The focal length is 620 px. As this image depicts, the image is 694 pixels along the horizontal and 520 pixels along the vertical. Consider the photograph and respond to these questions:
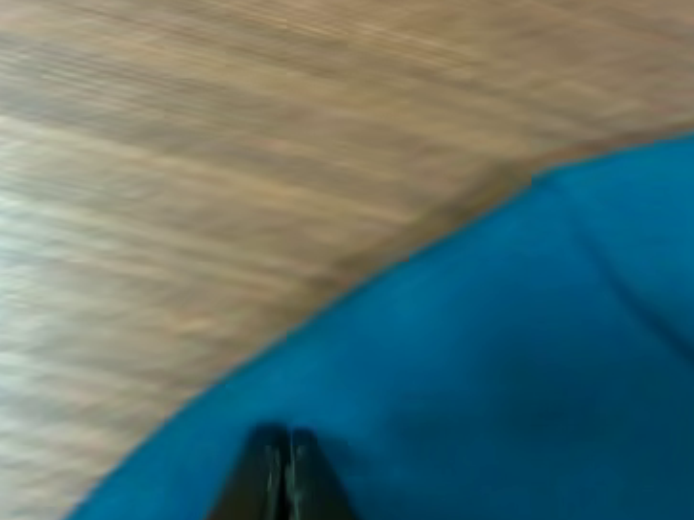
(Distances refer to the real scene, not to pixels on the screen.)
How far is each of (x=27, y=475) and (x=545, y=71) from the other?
0.119m

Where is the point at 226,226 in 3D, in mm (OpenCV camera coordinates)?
(-21, -6, 107)

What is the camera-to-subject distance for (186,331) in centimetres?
10.3

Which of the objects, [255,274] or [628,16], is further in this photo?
[628,16]

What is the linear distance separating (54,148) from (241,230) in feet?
0.116

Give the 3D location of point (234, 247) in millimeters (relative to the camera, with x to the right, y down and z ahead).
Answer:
(-20, -2, 107)

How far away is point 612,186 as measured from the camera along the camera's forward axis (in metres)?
0.125

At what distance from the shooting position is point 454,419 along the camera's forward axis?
0.111 m

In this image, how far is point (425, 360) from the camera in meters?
0.111

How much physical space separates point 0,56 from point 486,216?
9.2 centimetres

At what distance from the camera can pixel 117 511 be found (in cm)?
9.6

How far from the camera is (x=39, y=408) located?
9.6cm

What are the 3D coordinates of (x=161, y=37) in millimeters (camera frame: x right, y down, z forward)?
(-34, -41, 110)

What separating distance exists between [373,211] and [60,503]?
7.1 centimetres

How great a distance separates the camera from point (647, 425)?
119 millimetres

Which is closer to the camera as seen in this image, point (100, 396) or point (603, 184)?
point (100, 396)

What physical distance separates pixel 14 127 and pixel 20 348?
0.038 m

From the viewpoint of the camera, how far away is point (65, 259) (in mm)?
100

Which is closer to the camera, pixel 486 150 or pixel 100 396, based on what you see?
pixel 100 396

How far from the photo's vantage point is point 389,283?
0.112 m

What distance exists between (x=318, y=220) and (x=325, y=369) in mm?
26
